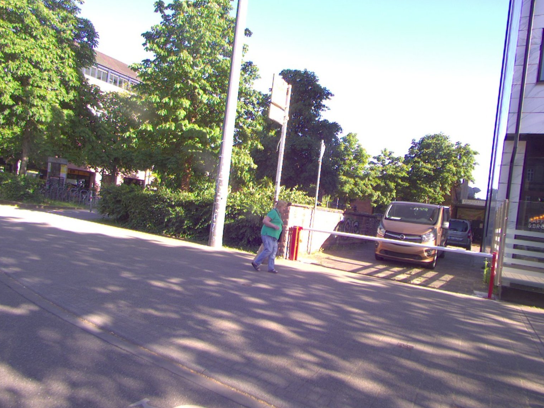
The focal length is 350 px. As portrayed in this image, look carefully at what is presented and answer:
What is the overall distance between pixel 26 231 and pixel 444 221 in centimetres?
1285

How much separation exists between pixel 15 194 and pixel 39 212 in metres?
3.08

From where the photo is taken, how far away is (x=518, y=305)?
7.08m

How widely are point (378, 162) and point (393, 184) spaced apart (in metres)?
3.48

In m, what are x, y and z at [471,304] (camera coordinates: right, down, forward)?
(3.99, 1.93, 6.73)

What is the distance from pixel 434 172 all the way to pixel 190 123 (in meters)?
26.8

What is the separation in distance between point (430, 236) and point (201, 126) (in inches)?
354

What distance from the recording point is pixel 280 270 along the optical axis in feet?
27.0

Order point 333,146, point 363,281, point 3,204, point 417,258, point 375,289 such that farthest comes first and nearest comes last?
point 333,146 → point 3,204 → point 417,258 → point 363,281 → point 375,289

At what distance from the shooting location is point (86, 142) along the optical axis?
68.7 ft

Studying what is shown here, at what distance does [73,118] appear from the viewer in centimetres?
2037

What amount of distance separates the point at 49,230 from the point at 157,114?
5.60m

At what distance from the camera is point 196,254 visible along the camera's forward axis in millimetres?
9322

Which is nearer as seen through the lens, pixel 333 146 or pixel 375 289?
pixel 375 289

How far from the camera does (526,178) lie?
11138 millimetres

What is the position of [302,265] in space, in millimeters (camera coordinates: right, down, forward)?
(839, 1594, 9352)

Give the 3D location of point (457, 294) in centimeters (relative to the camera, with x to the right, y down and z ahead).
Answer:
(414, 195, 754)

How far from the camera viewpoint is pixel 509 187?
35.4 ft

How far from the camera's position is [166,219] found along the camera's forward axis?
12849 mm

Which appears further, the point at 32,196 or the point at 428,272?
the point at 32,196

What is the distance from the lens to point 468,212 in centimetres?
4031

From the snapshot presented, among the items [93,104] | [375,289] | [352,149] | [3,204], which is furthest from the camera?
[352,149]
